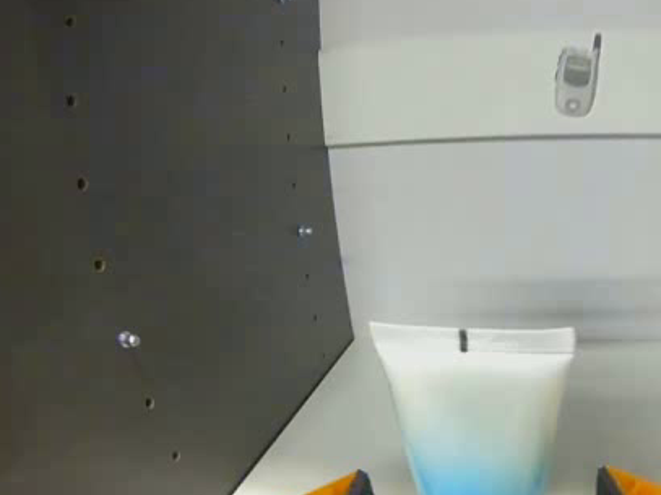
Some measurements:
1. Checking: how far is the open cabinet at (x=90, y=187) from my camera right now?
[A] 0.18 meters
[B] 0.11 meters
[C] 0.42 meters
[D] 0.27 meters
A
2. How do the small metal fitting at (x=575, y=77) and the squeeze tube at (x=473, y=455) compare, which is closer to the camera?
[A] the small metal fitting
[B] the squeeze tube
B
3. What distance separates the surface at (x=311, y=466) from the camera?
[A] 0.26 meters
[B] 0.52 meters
A
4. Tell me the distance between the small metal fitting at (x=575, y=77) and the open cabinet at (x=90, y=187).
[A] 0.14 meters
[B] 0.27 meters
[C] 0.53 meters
B
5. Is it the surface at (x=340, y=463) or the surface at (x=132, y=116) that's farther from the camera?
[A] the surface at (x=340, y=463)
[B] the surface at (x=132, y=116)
A
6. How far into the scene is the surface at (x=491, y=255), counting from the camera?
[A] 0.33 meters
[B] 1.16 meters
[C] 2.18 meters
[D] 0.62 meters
A
